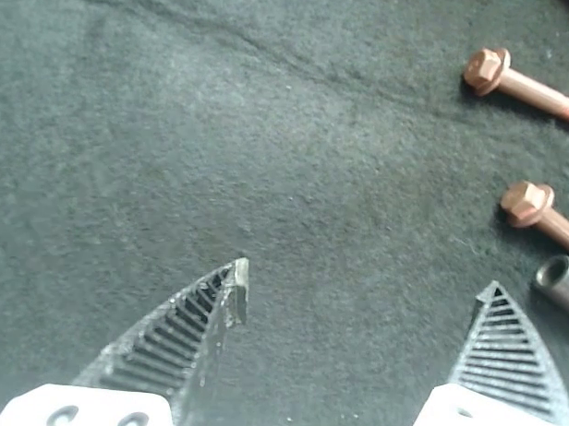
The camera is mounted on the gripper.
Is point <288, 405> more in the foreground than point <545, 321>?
yes
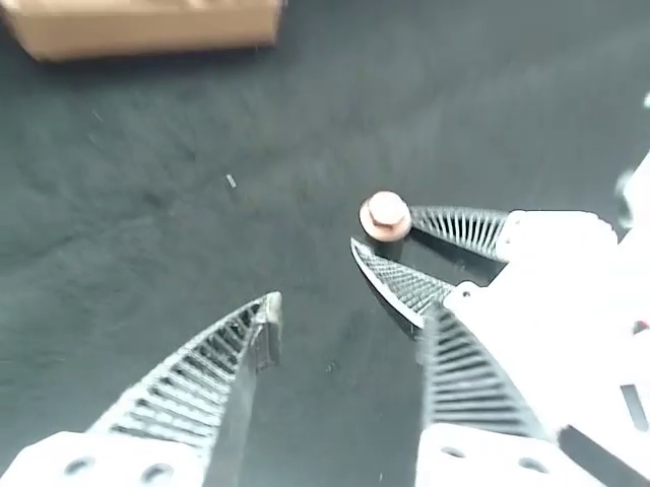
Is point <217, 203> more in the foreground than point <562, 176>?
yes
